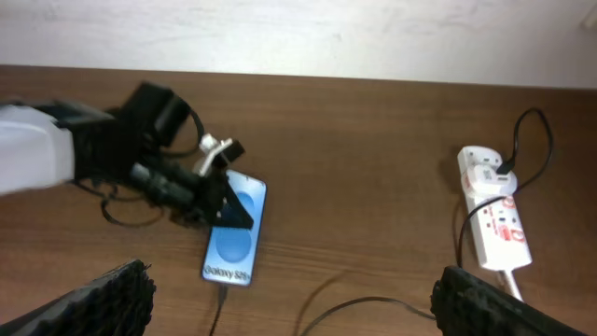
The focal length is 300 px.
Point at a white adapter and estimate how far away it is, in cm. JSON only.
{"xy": [496, 228], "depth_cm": 44.4}
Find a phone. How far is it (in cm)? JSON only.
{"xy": [229, 262], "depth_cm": 43.0}
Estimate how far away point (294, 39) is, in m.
0.599
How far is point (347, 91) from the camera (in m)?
0.644
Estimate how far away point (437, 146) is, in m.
0.560
